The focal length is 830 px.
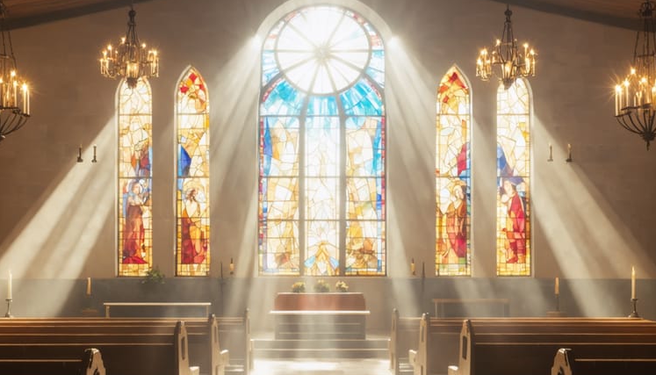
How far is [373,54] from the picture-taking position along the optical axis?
14.3m

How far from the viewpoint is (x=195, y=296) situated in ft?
44.1

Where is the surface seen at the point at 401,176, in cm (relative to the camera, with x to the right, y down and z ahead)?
(122, -19, 1379)

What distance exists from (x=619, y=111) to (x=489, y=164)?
503cm

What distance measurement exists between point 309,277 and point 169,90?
3875 mm

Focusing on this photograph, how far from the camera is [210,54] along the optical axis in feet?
45.3

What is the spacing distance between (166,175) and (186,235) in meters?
1.06

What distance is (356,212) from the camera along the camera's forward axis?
1408cm

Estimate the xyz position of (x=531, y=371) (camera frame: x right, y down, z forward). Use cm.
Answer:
(155, 140, 631)

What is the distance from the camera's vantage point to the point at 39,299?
43.6 feet

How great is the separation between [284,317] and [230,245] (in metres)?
1.86

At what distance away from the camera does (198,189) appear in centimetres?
1390

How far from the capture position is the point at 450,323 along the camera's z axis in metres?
8.42

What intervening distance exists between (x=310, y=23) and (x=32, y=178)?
534cm

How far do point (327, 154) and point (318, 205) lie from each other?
0.90 metres

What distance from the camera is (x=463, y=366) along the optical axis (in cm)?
657

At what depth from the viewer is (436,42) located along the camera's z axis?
1388 centimetres

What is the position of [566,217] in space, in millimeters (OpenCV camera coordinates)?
(3898, 488, 13579)
